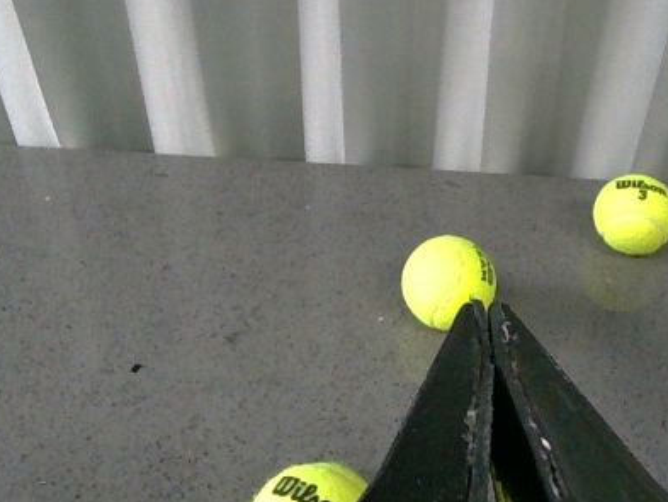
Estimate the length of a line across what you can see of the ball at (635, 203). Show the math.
Actual span ≈ 6.7 cm
Endpoints: (635, 174), (635, 254)
Span in pixels = 254 - 174 = 80 px
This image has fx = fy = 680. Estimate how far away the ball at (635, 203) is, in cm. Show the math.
Distance = focal length * actual span / span in pixels = 680 * 6.7 / 80 = 57.0 cm
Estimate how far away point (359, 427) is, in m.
0.414
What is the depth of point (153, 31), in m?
0.619
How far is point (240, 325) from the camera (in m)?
0.486
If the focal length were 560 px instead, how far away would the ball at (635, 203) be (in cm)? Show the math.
Distance = focal length * actual span / span in pixels = 560 * 6.7 / 80 = 46.9 cm
